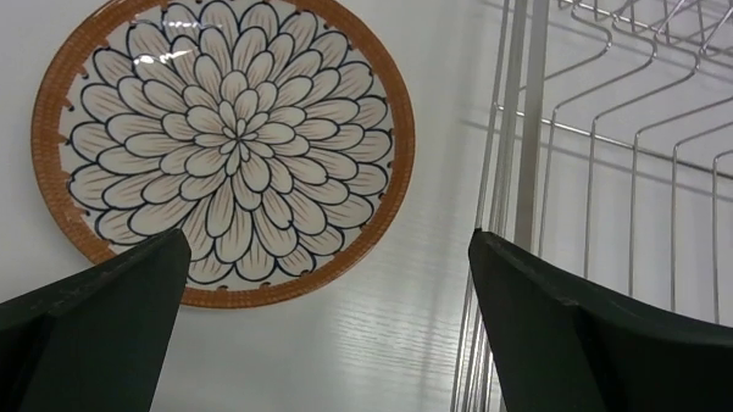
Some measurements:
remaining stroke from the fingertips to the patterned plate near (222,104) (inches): 5.7
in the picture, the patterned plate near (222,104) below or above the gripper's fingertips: above
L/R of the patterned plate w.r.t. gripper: left
